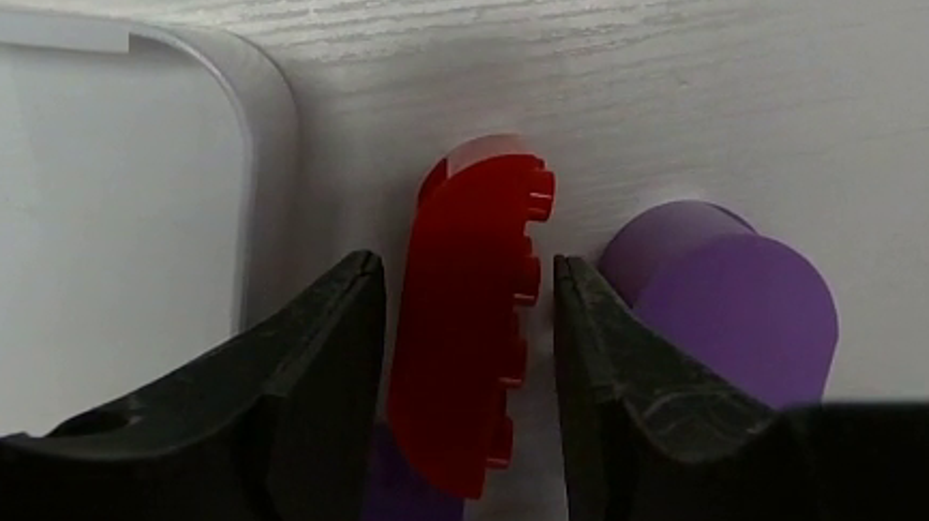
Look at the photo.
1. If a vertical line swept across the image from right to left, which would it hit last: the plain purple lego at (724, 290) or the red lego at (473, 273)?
the red lego
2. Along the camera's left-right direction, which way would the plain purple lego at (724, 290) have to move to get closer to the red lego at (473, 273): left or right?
left
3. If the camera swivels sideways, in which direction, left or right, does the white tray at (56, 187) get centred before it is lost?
left
